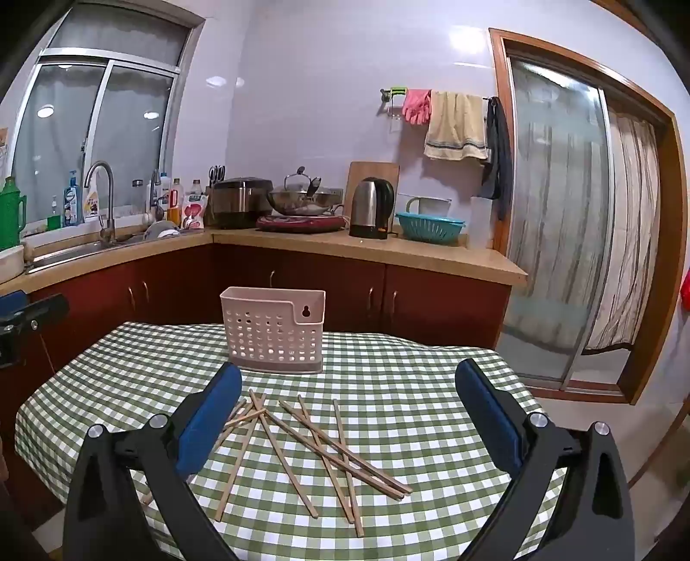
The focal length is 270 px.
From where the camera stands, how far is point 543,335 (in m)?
1.309

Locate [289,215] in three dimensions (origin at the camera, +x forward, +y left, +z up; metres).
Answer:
(1.030, 0.234, 0.305)

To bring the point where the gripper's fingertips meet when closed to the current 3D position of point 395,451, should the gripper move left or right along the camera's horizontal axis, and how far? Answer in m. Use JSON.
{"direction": "right", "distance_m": 0.064}

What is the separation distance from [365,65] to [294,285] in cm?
125.8

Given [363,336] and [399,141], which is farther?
[399,141]

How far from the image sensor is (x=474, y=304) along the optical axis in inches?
27.09

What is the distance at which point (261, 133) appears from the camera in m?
1.386

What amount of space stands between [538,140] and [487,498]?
5.542 ft

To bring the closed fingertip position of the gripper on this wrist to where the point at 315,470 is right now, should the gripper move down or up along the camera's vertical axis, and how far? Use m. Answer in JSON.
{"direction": "down", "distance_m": 0.185}

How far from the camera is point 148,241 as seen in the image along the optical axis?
74.5cm

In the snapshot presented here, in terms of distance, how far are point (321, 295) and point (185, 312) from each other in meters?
0.717

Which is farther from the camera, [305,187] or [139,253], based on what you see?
[305,187]

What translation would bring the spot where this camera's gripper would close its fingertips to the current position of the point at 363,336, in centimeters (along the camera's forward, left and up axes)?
(52.2, -4.1, -7.7)

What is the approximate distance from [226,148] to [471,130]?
5.030ft

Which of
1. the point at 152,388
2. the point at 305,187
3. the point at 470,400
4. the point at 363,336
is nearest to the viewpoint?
the point at 470,400

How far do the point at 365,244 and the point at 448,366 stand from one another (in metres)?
0.461

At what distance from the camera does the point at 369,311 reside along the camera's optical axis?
0.811 metres

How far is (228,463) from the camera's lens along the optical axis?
0.257 meters

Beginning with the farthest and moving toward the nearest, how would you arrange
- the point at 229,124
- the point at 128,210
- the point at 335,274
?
the point at 229,124 > the point at 128,210 > the point at 335,274

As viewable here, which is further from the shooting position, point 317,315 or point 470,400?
point 317,315

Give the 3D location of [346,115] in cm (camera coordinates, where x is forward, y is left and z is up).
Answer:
(118.2, 0.4, 93.1)

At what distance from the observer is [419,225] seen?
0.957m

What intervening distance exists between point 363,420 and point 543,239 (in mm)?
1472

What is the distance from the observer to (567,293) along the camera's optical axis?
1.202 metres

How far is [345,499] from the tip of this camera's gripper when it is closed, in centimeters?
22.3

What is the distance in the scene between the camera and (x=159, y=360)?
435 mm

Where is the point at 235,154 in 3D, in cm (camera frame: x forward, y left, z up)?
(149.2, 74.4, 91.4)
